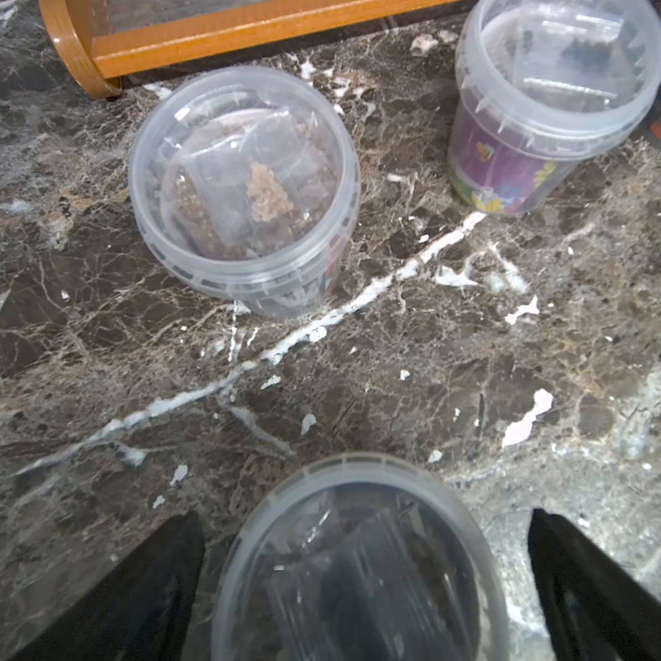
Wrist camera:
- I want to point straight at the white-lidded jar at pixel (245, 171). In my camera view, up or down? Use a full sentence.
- To point straight at the white-lidded jar at pixel (245, 171), the robot's hand shifts in its camera picture up.
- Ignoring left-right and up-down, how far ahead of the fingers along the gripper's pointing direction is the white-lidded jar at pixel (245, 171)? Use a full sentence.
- The forward offset of the white-lidded jar at pixel (245, 171) from the gripper's fingertips along the gripper's axis is 62 mm.
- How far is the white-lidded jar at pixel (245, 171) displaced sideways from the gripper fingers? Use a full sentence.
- The off-center distance of the white-lidded jar at pixel (245, 171) from the gripper centerline is 38 mm to the left.
